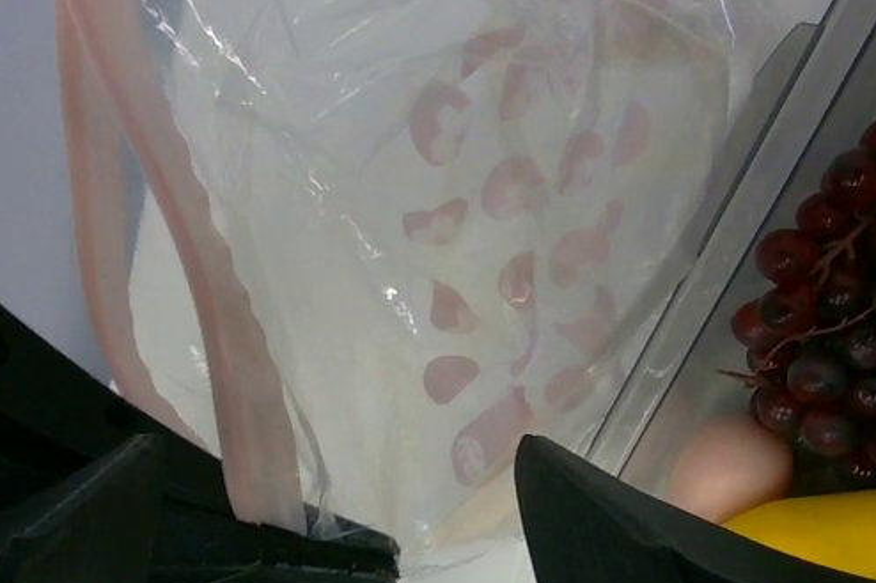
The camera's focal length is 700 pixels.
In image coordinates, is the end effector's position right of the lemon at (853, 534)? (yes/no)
No

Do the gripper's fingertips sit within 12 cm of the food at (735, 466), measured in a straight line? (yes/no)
No

